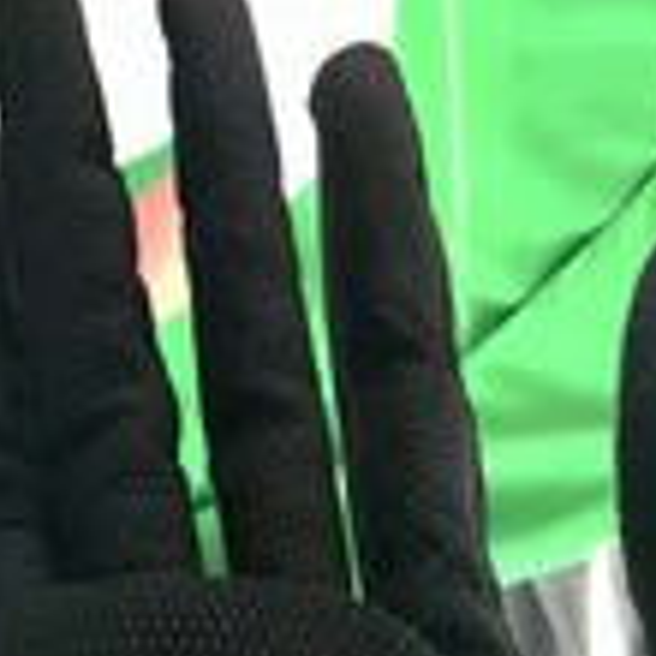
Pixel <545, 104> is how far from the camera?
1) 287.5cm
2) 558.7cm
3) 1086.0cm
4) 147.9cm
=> 4)
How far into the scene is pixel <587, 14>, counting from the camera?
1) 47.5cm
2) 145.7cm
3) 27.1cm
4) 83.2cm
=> 2)
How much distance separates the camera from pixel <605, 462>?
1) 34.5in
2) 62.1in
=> 2)
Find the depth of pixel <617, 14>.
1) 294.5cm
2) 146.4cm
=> 2)
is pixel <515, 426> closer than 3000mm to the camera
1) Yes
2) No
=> 1)
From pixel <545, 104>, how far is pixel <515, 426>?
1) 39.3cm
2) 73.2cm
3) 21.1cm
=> 1)
